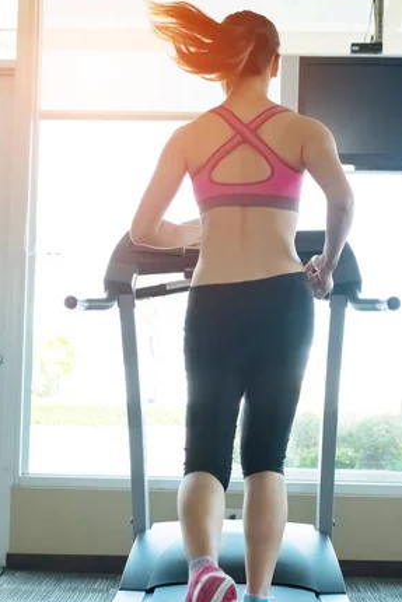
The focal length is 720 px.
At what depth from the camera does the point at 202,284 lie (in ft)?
5.37

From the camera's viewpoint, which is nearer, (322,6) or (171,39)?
(171,39)

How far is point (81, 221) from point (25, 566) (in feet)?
5.55

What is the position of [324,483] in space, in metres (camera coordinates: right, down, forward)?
(0.44, 0.66, 2.55)

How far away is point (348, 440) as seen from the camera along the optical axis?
3506 millimetres

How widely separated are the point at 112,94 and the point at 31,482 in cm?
195

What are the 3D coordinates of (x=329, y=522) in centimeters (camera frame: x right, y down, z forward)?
(46, 80, 255)

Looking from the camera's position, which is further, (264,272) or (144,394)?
(144,394)

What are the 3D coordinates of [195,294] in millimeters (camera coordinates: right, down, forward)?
(-13, -14, 1651)

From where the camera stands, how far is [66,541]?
339cm

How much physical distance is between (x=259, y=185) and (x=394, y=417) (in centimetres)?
223

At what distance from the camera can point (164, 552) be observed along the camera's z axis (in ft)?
7.81

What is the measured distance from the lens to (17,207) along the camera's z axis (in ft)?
11.7

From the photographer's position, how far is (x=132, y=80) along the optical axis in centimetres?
362

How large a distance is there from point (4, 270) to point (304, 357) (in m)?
2.32

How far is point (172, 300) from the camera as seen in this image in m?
3.64

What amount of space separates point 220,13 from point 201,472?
2.82 metres

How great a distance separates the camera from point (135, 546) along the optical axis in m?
2.45

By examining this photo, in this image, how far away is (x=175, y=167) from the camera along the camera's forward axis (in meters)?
1.67

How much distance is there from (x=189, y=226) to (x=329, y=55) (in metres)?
1.69
